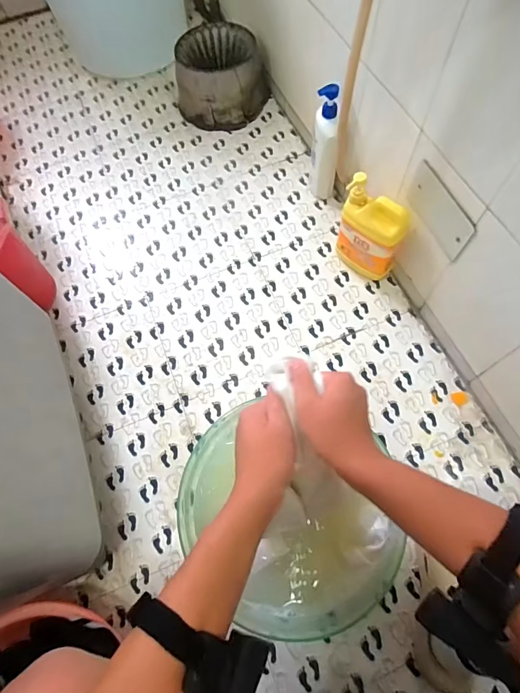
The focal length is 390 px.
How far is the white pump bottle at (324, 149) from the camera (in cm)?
98.1
